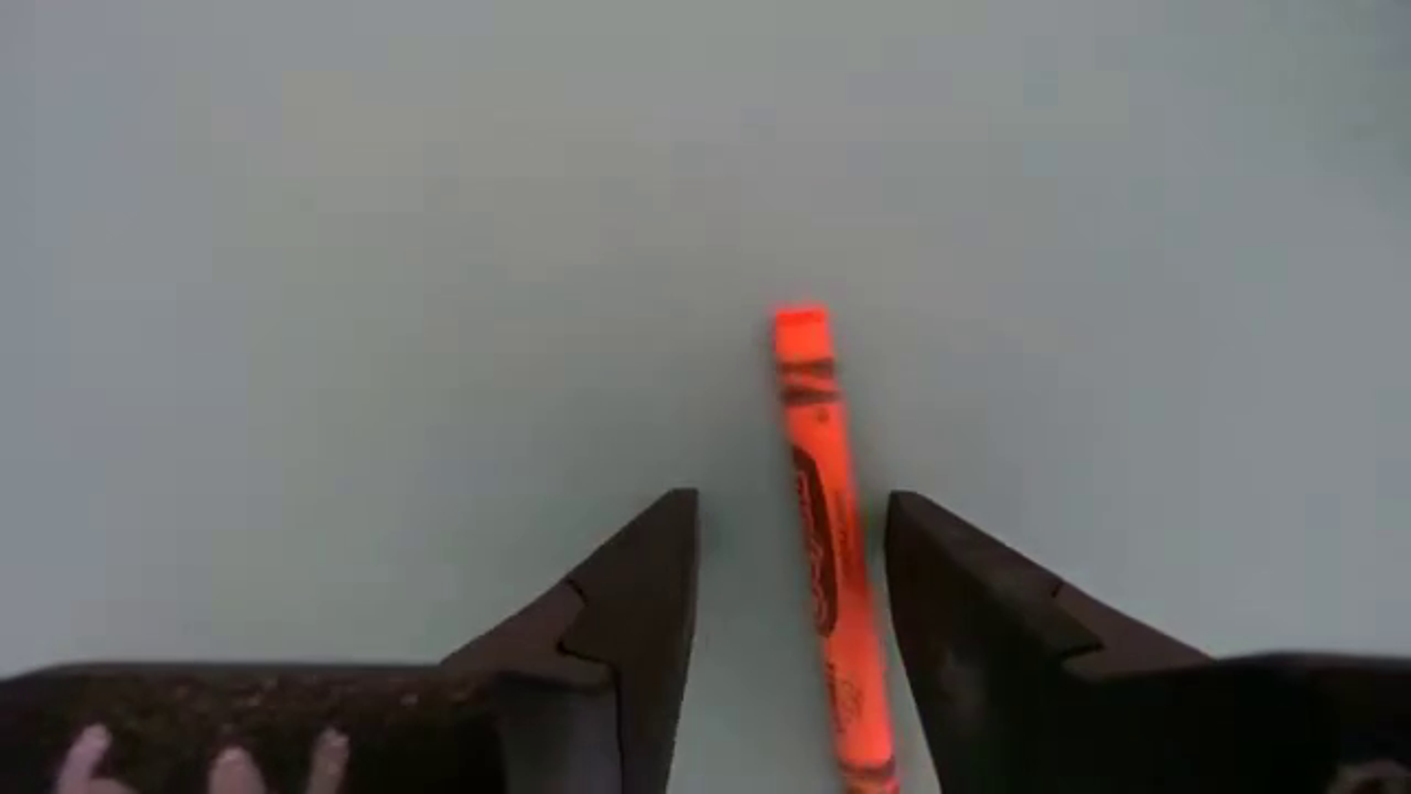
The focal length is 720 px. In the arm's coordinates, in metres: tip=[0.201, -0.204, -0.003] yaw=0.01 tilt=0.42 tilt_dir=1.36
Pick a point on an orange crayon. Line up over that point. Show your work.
Orange crayon: at (816, 417)
Spot straight below the gripper: (782, 523)
Gap right in the picture: about 0.002 m
Gap up in the picture: about 0.016 m
Picture right, in the arm's axes = (cos(yaw), sin(yaw)) = (cos(0.01), sin(0.01)) = (1.000, 0.010)
Picture up, in the arm's axes = (-sin(yaw), cos(yaw)) = (-0.010, 1.000)
Move = gap right * picture right + gap up * picture up = 0.002 * (1.000, 0.010) + 0.016 * (-0.010, 1.000) = (0.002, 0.016) m
Goal = tip + move = (0.201, -0.204) + (0.002, 0.016) = (0.203, -0.188) m
Length of the move = sqrt(0.002^2 + 0.016^2) = 0.016 m
Lined up to begin with (within 0.02 m)? 0.016 < 0.02, so yes
